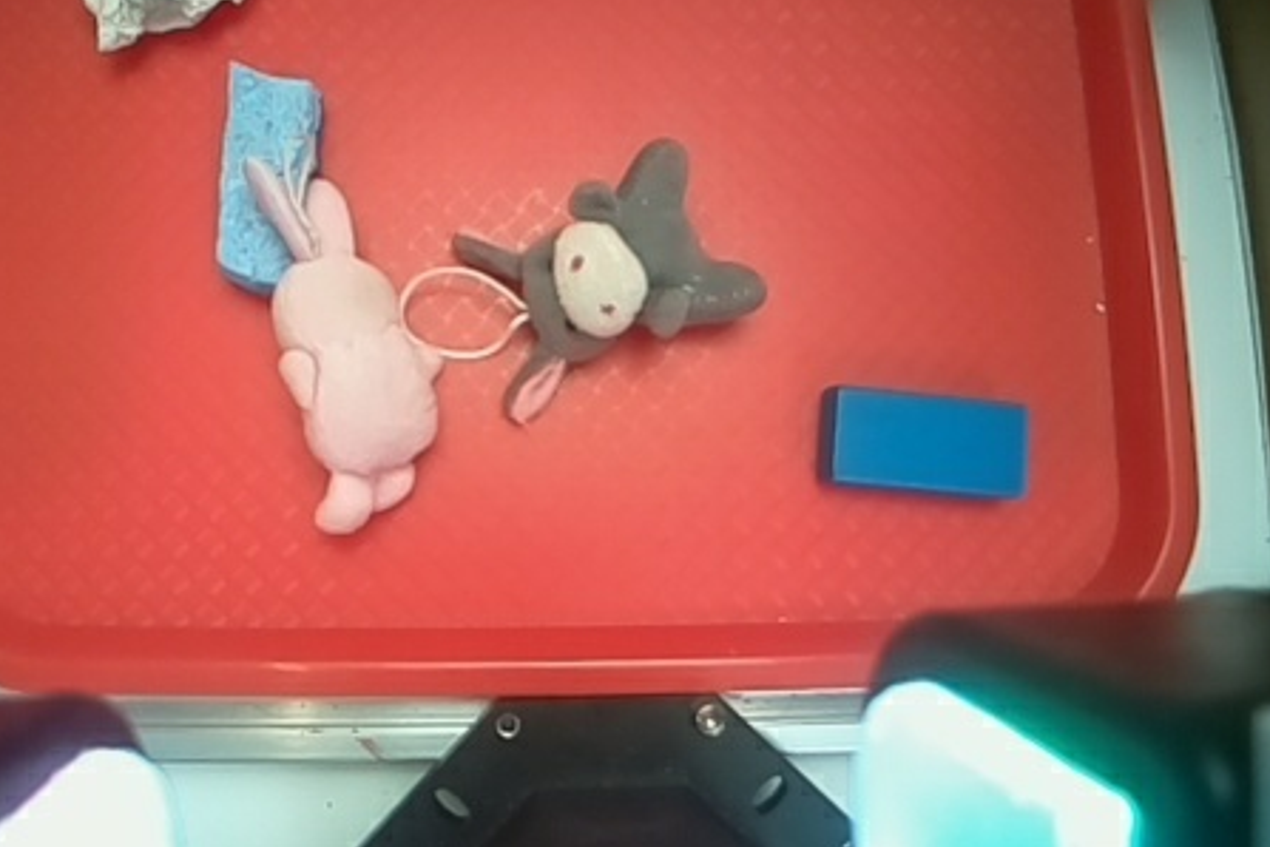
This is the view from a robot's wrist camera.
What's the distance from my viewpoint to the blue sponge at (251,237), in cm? 29.3 cm
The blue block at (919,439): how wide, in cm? 3.1 cm
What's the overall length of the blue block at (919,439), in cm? 6.9 cm
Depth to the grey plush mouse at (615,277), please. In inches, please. 10.6 in
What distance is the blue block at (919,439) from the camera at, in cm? 29.3 cm
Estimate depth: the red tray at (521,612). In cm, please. 29.6 cm
